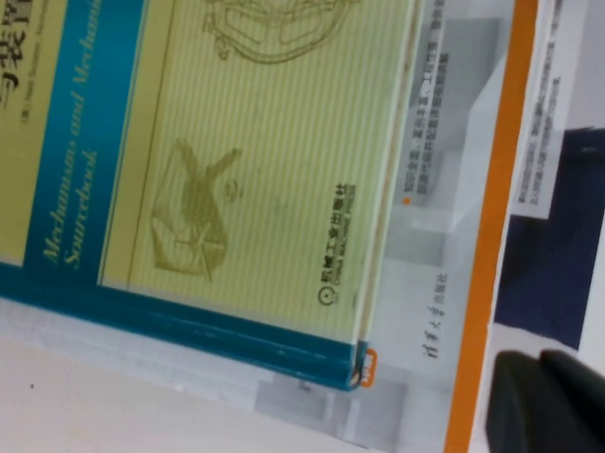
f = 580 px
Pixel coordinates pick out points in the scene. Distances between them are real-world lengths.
Measured point to point, pixel (77,146) and pixel (413,241) are 14.7 cm apart.
Measured from the camera, pixel (413,241) is 21.8 cm away.
From the lens, pixel (504,377) is about 10.9 cm away.
The depth of pixel (232,130) is 22.6 cm.
The distance from the camera to pixel (272,17) is 22.4 cm.
Measured from the camera, pixel (344,311) is 20.5 cm away.
A string stretched from pixel (144,290) to pixel (504,377) would measure 16.1 cm.
